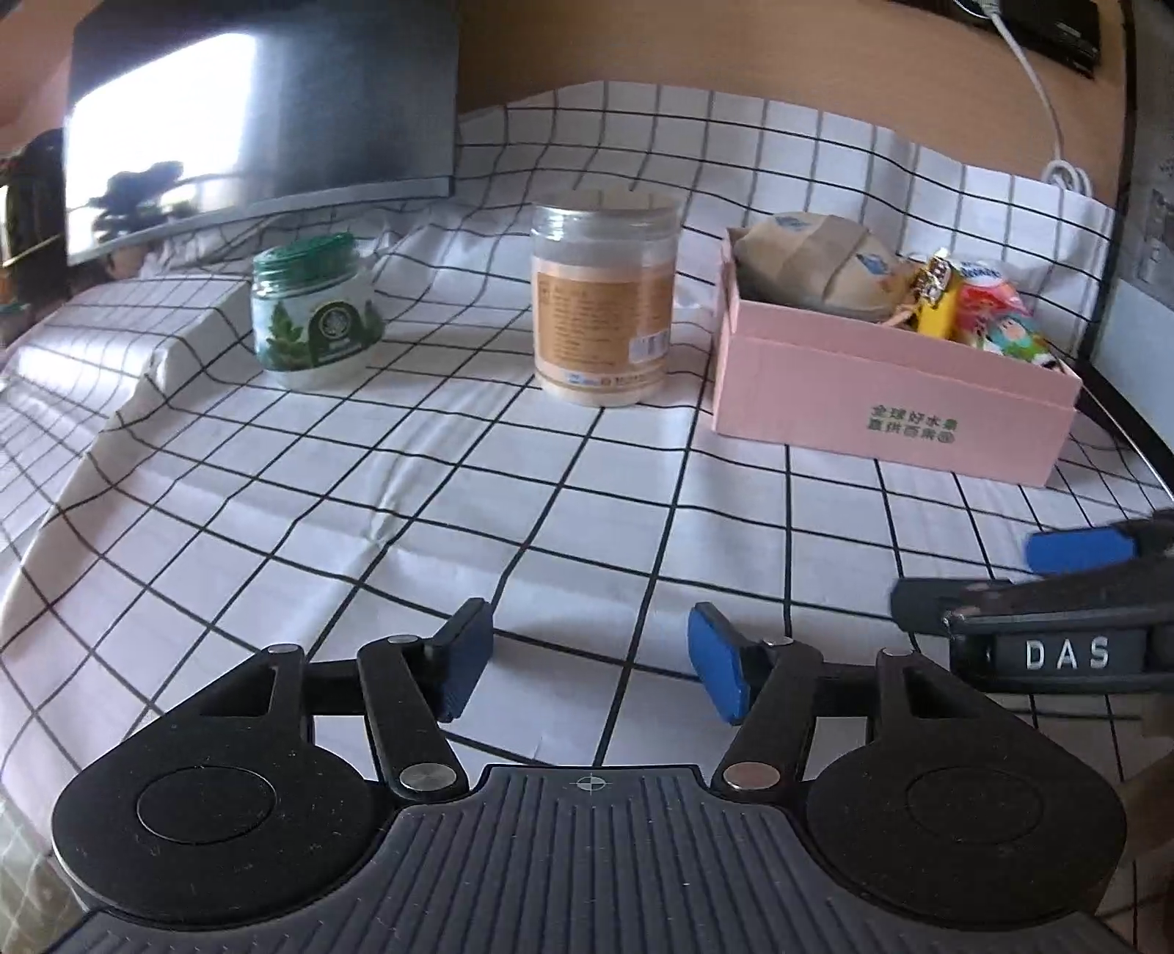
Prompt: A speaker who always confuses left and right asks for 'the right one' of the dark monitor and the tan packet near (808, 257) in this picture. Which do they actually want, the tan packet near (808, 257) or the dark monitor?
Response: The dark monitor.

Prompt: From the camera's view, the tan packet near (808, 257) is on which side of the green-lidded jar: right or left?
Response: Right.

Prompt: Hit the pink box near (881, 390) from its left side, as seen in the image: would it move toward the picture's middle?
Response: No.

